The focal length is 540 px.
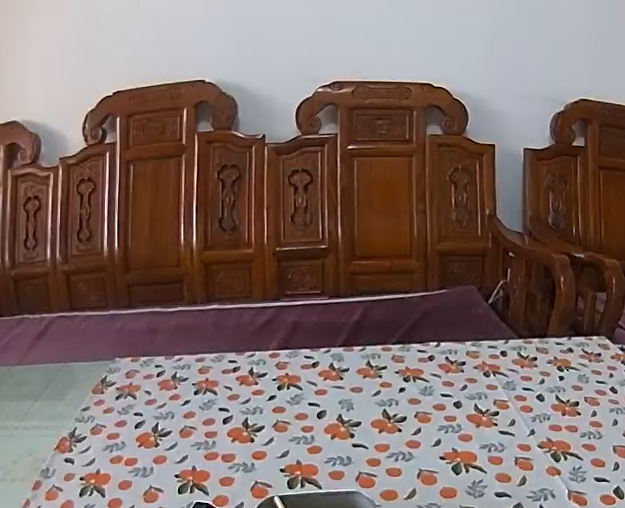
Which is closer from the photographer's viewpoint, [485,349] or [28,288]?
[485,349]

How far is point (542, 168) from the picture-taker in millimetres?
1607

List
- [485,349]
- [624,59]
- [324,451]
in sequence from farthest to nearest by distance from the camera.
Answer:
[624,59], [485,349], [324,451]

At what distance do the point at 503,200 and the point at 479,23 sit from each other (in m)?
0.605

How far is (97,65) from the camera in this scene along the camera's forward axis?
5.370 ft

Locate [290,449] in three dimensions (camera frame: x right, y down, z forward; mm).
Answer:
(-36, 256, 679)

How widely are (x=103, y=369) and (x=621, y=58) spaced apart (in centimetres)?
180.5

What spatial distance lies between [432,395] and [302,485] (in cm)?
28.9

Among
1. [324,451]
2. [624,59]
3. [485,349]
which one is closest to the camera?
[324,451]

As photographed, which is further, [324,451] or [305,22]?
[305,22]

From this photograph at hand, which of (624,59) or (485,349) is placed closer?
(485,349)

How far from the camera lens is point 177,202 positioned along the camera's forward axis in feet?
5.377

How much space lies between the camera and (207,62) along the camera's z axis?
1633mm

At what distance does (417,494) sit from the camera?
572 mm

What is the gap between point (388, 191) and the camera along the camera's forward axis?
63.80 inches

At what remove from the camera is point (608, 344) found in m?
0.938

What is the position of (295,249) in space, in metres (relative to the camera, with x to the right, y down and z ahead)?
(-0.052, -0.014, 1.623)

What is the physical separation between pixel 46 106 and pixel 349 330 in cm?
131.7

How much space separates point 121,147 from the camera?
1637 millimetres

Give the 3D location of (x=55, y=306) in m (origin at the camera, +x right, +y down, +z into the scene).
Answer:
(-0.873, 0.131, 1.650)

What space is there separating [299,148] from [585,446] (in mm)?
1238

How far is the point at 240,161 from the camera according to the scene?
5.365 ft

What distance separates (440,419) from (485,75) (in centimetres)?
126.5
